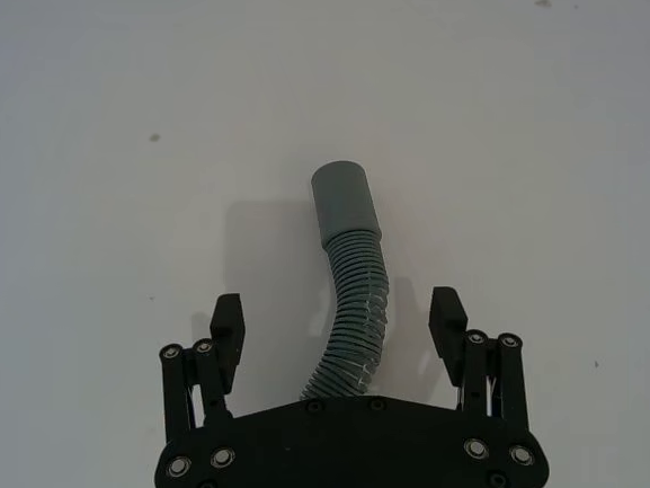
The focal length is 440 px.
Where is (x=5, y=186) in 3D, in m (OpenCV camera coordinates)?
(-0.179, -0.032, 0.243)

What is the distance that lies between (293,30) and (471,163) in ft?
0.47

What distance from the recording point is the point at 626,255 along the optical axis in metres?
0.20

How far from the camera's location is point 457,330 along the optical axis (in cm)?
16.3

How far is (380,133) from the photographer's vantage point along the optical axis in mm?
238

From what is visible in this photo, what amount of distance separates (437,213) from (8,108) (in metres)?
0.27

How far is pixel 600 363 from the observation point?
7.26 inches

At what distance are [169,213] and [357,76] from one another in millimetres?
132

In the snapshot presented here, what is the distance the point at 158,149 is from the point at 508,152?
0.19m

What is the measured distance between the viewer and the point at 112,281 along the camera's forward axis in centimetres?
21.5

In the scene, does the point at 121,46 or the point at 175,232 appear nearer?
the point at 175,232

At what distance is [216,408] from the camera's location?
0.13 metres

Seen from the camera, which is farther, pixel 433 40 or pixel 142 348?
pixel 433 40

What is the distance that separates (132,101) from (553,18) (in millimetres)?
257

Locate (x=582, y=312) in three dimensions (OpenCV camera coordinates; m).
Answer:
(0.112, 0.030, 0.193)

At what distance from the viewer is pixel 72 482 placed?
0.580 ft

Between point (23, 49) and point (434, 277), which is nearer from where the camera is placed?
point (434, 277)

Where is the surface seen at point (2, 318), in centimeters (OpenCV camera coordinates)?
(-15.6, 3.6, 21.0)

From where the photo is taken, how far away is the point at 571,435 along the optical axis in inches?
6.85

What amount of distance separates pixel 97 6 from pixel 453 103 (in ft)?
0.83

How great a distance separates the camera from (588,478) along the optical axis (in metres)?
0.17
